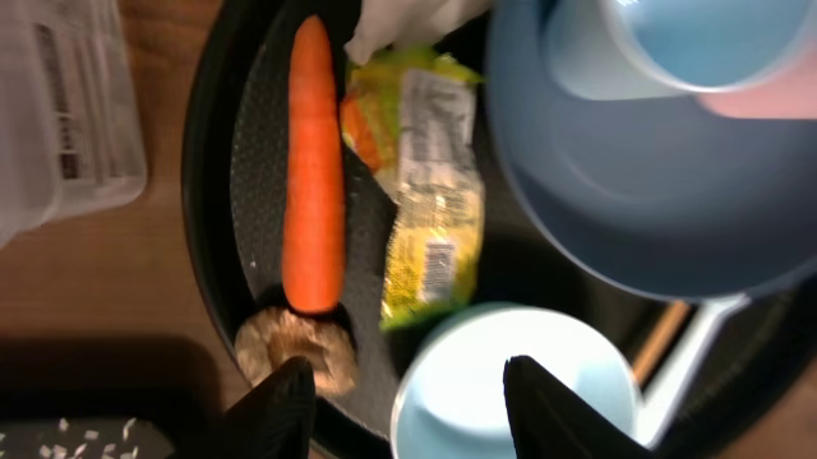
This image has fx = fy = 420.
Query: How distant is the round black tray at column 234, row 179 from the gripper fingertips, in centimeters? Digits only.
Result: 16.3
Query: how far is the orange carrot at column 313, row 256 away from the gripper tips
Give it in centimeters. Digits only.
Result: 11.5
